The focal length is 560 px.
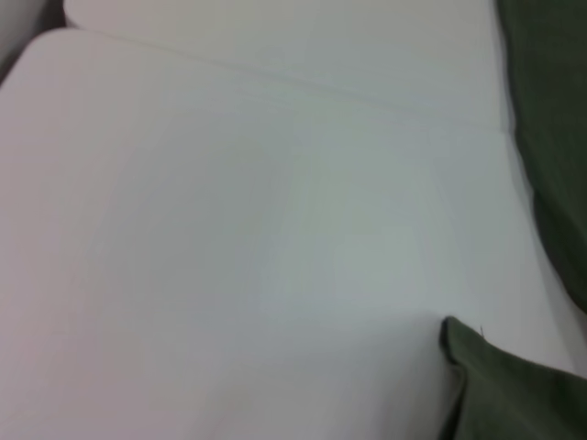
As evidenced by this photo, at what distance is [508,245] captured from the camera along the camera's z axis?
32.3cm

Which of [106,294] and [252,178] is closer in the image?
[106,294]

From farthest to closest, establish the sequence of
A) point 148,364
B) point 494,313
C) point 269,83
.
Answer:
point 269,83
point 494,313
point 148,364

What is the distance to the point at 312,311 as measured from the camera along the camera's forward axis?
0.908 feet

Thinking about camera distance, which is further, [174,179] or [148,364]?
[174,179]

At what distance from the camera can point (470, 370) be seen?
10.58 inches

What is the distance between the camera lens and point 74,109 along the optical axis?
1.056 ft

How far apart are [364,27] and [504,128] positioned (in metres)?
0.127

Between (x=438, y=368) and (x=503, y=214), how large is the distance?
0.371 feet

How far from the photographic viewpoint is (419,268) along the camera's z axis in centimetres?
30.3

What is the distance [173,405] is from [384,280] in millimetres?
123

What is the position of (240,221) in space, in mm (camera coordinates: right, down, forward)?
(-25, -1, 298)

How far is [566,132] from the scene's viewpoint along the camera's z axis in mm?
389

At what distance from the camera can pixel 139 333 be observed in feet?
0.833

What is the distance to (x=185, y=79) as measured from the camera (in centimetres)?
35.2

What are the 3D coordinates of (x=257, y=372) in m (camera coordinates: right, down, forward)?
(-0.014, 0.068, 0.254)

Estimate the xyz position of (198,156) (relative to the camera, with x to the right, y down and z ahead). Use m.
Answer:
(-0.050, -0.038, 0.318)

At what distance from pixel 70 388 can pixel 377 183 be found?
0.196 m

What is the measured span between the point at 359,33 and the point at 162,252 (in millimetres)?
235

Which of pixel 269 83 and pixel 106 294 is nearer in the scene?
pixel 106 294

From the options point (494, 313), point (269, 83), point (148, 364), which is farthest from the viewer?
point (269, 83)

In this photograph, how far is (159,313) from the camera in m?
0.261

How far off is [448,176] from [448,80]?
0.092 meters
